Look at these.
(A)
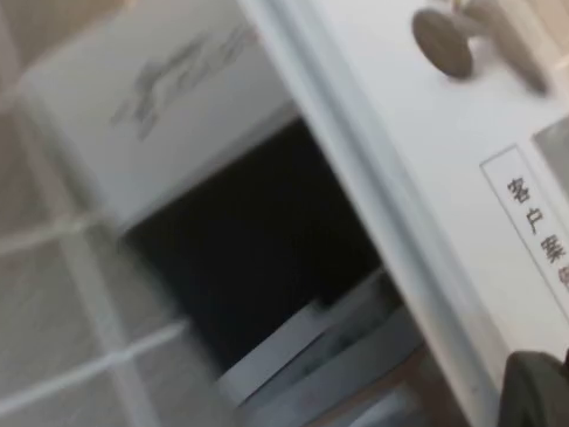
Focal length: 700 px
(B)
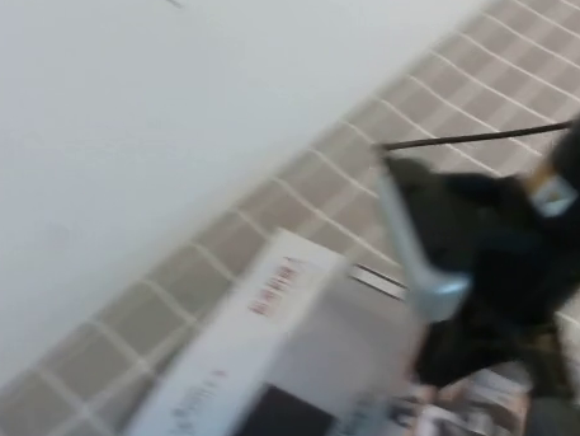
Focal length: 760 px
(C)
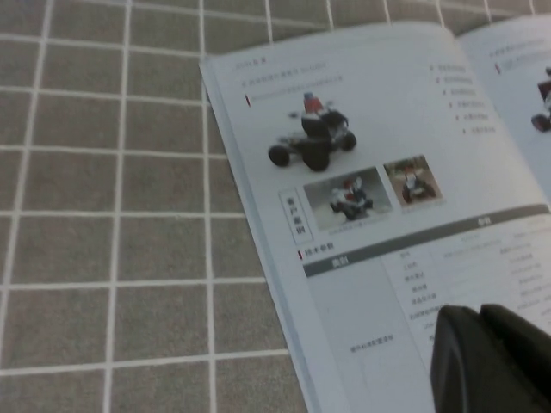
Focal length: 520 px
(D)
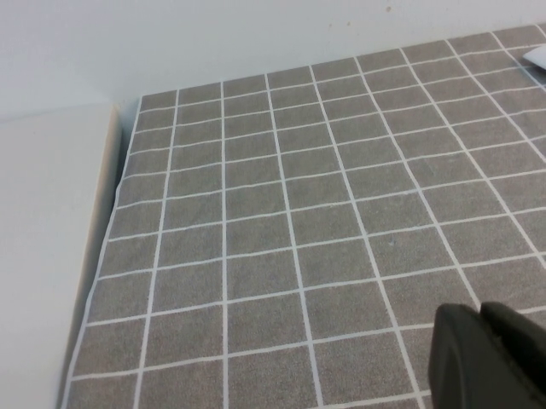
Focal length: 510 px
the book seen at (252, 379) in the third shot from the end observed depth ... 20.5 inches
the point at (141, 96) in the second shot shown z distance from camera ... 19.4 inches
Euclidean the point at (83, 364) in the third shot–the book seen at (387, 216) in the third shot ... 7.4 inches
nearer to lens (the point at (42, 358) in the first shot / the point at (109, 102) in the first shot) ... the point at (42, 358) in the first shot
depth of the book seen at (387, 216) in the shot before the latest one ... 12.6 inches
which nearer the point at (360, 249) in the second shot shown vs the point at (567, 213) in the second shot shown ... the point at (567, 213) in the second shot shown
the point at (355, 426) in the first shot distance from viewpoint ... 9.5 inches
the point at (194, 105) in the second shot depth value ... 21.2 inches
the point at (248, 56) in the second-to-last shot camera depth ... 14.6 inches
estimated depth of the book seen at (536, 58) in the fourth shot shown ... 20.4 inches
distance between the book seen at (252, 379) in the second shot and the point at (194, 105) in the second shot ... 7.6 inches
